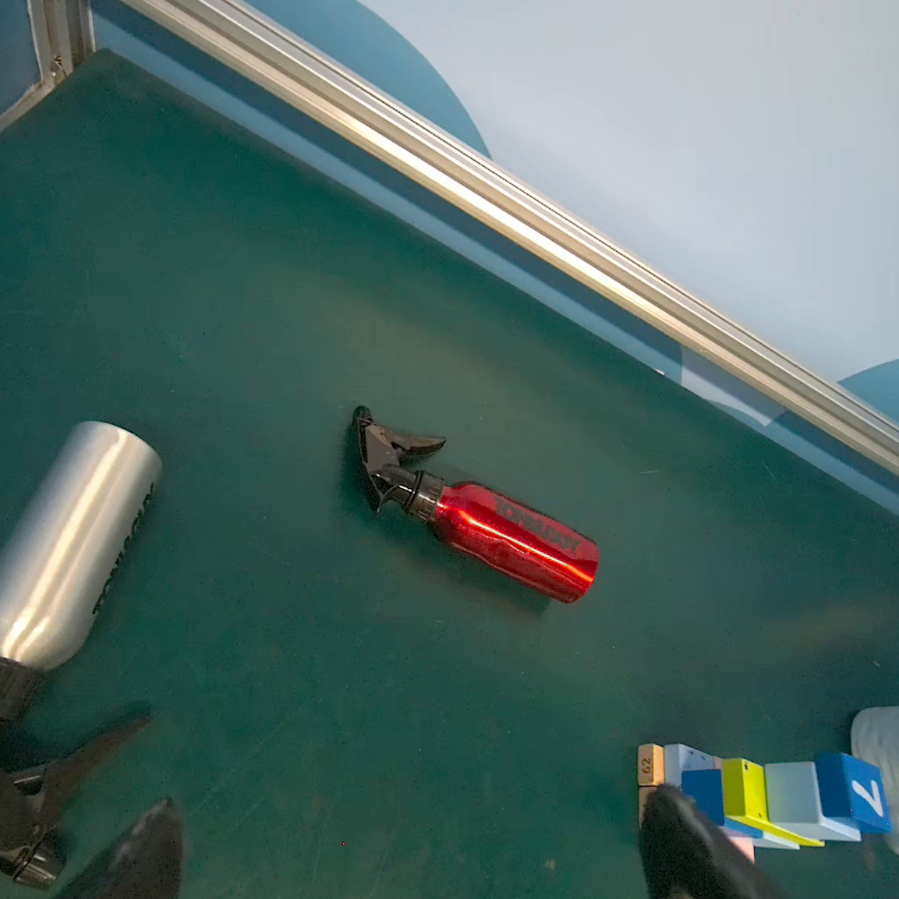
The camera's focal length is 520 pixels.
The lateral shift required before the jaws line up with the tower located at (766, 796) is 8.1 in to the right.
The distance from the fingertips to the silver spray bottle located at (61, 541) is 8.5 in.
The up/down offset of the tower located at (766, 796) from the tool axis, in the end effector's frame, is 7.1 in down.
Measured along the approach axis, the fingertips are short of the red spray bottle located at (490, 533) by 9.2 in.
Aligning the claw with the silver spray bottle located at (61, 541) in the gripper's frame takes 6.1 in to the left and 1.1 in down.
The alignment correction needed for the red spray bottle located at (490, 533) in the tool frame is 2.2 in to the right and 2.9 in down.
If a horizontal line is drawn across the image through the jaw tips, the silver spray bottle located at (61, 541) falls above it.
